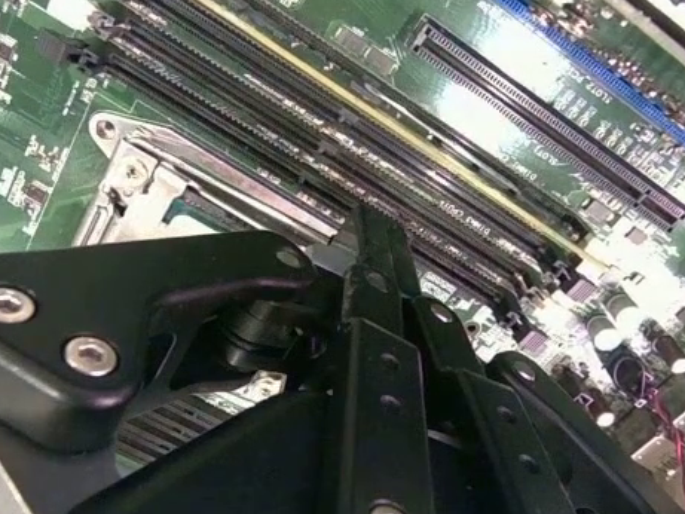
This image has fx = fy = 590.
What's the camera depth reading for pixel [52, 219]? 0.181m
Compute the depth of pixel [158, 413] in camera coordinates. 0.211m
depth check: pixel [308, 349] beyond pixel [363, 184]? no
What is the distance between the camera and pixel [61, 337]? 0.070m
